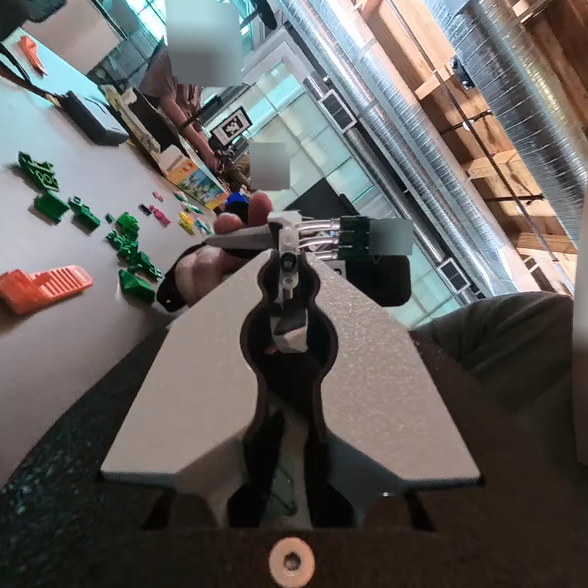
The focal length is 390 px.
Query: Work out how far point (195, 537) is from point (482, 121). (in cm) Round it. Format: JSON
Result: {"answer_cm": 555}
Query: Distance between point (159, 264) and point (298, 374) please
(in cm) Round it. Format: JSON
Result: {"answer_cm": 17}
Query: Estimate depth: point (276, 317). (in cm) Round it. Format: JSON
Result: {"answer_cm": 17}
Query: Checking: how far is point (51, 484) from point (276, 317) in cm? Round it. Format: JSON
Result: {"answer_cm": 12}
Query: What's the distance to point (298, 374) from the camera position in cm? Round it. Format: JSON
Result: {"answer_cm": 39}
